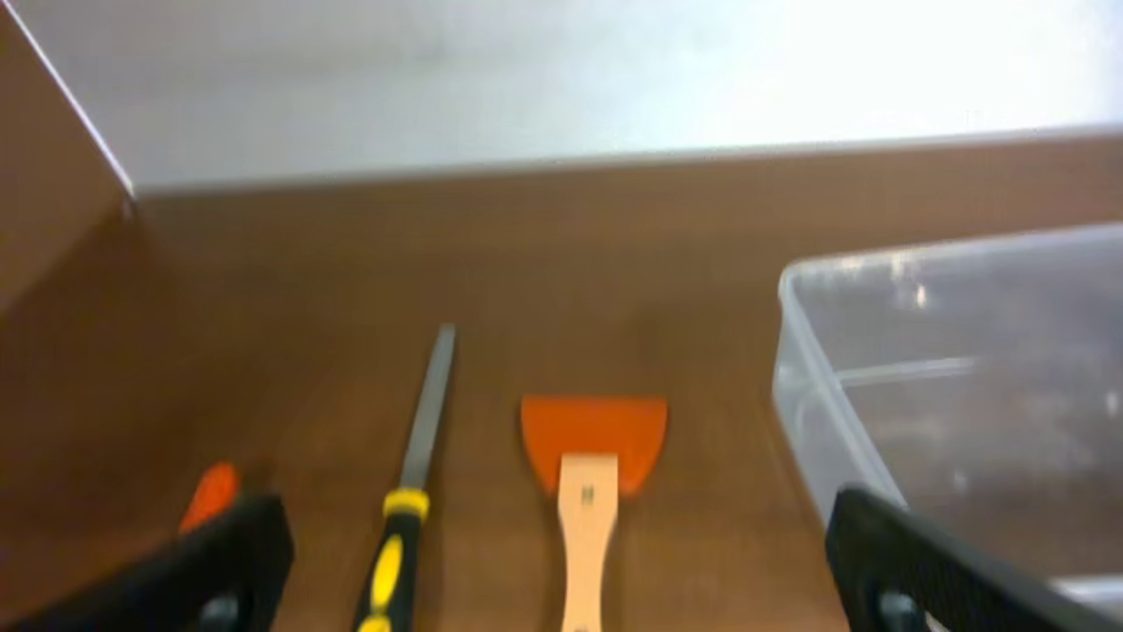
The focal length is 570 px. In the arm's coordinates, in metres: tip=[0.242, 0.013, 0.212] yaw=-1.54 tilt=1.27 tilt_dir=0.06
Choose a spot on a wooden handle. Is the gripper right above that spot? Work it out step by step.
Wooden handle: pixel (590, 471)
Going straight down, the gripper lands: below the image
Gap right in the image: about -0.002 m
Gap up in the image: about 0.136 m
Image right, in the arm's axes = (cos(yaw), sin(yaw)) = (cos(-1.54), sin(-1.54)) = (0.031, -1.000)
Image up, in the arm's axes = (-sin(yaw), cos(yaw)) = (1.000, 0.031)
Move = gap right * image right + gap up * image up = -0.002 * (0.031, -1.000) + 0.136 * (1.000, 0.031) = (0.136, 0.006) m
Target = tip + move = (0.242, 0.013) + (0.136, 0.006) = (0.378, 0.019) m
Length of the move = sqrt(0.136^2 + 0.006^2) = 0.136 m
Lined up (within 0.02 m)? 0.136 >= 0.02, so no
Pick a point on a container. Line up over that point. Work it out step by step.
Container: pixel (950, 380)
Going straight down, the gripper lands: below the image
Gap right in the image: about 0.237 m
Gap up in the image: about 0.198 m
Image right, in the arm's axes = (cos(yaw), sin(yaw)) = (cos(-1.54), sin(-1.54)) = (0.031, -1.000)
Image up, in the arm's axes = (-sin(yaw), cos(yaw)) = (1.000, 0.031)
Move = gap right * image right + gap up * image up = 0.237 * (0.031, -1.000) + 0.198 * (1.000, 0.031) = (0.205, -0.231) m
Target = tip + move = (0.242, 0.013) + (0.205, -0.231) = (0.447, -0.218) m
Length of the move = sqrt(0.205^2 + (-0.231)^2) = 0.309 m
Lined up before moving (within 0.02 m)? 0.309 >= 0.02, so no
